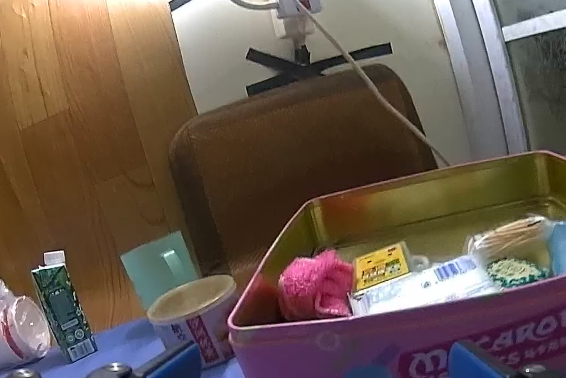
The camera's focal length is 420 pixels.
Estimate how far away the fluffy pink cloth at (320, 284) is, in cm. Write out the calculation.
True span ~ 6.2 cm
Edge pixels: (276, 289), (353, 281)
Span in pixels = sqrt((353 - 276)**2 + (289 - 281)**2) = 77 px
Depth = focal length * true span / span in pixels = 420 * 6.2 / 77 = 33.8 cm
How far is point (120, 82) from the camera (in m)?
0.50
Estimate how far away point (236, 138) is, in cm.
53.6
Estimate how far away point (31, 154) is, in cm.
48.3
